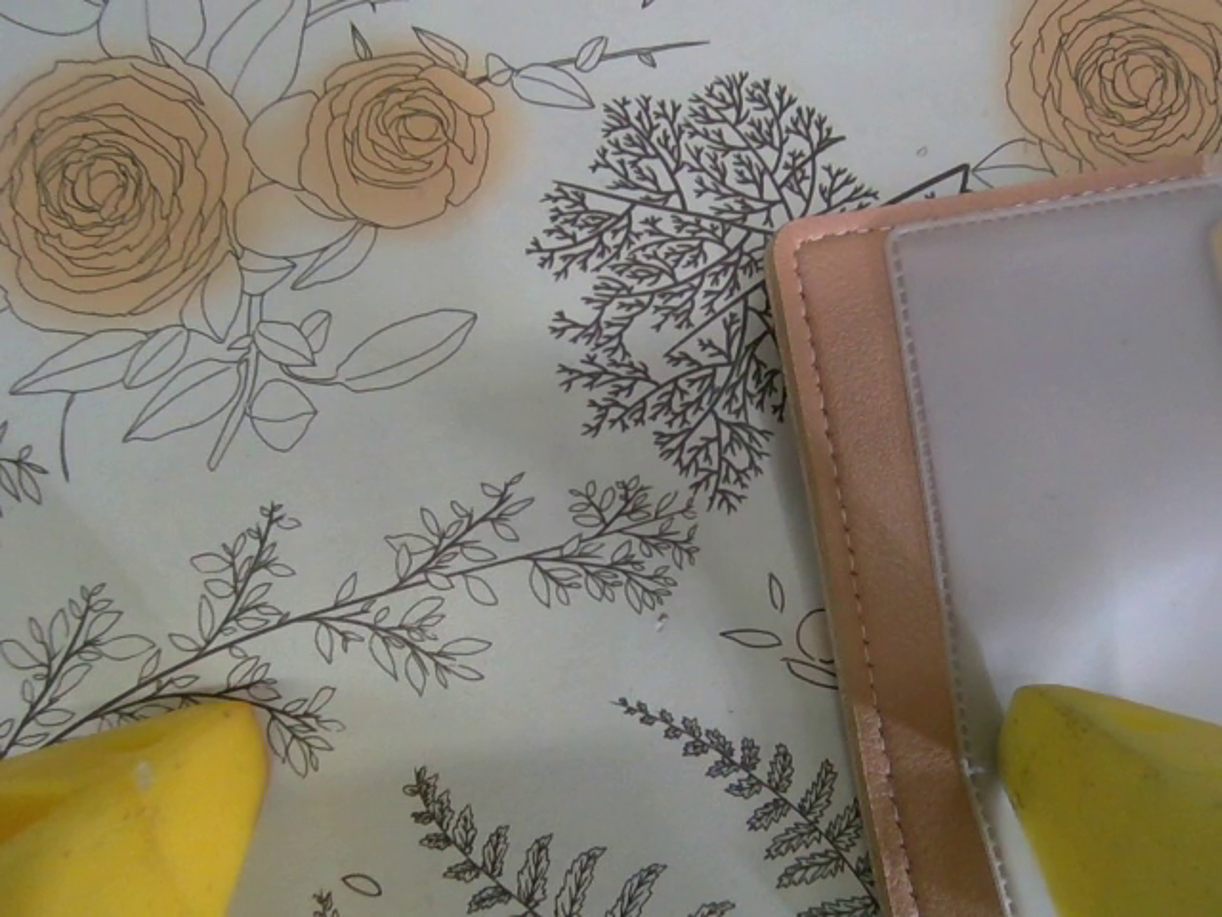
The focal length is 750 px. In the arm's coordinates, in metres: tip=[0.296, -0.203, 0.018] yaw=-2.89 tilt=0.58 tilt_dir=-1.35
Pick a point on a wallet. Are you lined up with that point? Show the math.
Wallet: pixel (1003, 354)
Spot straight below the gripper: (631, 726)
Error right in the picture ≈ 0.050 m
Error up in the picture ≈ 0.048 m
Picture right, in the arm's axes = (cos(yaw), sin(yaw)) = (cos(-2.89), sin(-2.89)) = (-0.969, -0.249)
Picture up, in the arm's axes = (-sin(yaw), cos(yaw)) = (0.249, -0.969)
Move = error right × picture right + error up × picture up = 0.050 × (-0.969, -0.249) + 0.048 × (0.249, -0.969) = (-0.036, -0.059) m
Goal = tip + move = (0.296, -0.203) + (-0.036, -0.059) = (0.260, -0.262) m
Distance to move = √((-0.036)² + (-0.059)²) = 0.069 m
Lined up (within 0.02 m)? 0.069 ≥ 0.02, so no
